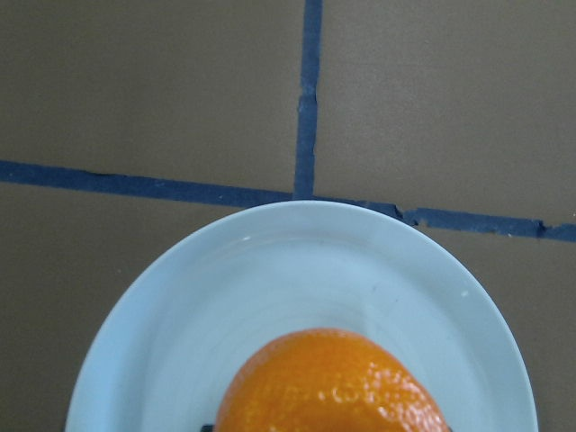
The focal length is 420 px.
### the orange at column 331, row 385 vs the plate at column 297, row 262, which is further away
the plate

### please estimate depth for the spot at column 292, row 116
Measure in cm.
21.3 centimeters

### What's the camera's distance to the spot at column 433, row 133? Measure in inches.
8.7 inches

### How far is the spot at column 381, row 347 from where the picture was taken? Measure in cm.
17.5 centimeters

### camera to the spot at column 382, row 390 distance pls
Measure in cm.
14.4 centimeters

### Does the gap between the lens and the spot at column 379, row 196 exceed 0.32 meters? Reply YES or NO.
NO

